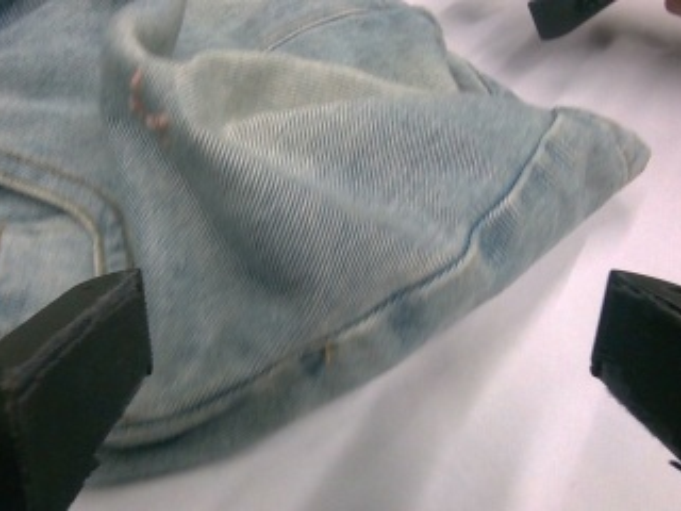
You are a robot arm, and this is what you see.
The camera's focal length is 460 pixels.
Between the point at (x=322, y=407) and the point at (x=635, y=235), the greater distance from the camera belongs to the point at (x=635, y=235).
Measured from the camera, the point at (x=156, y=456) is 125 mm away.
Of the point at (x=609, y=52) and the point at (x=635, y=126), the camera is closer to the point at (x=635, y=126).
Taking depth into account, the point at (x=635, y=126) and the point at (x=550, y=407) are 176 mm apart.
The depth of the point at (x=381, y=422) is 142 mm.
